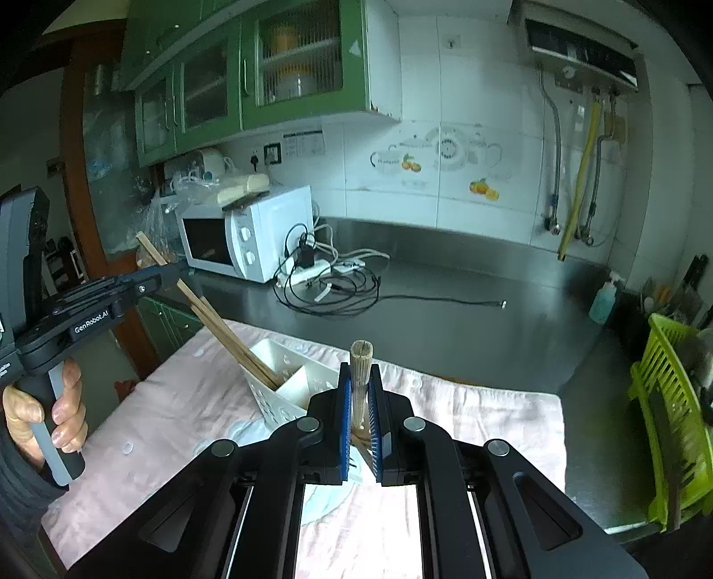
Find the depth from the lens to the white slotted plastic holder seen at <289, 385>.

It's about 31.4 cm away.

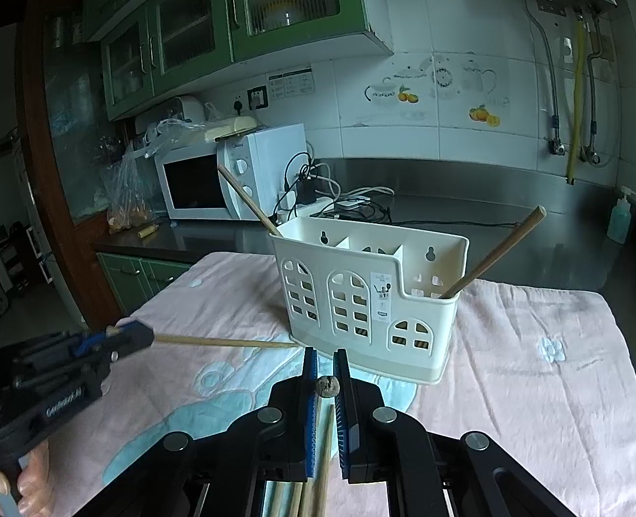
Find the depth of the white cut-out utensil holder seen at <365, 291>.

It's about 26.5 cm away.

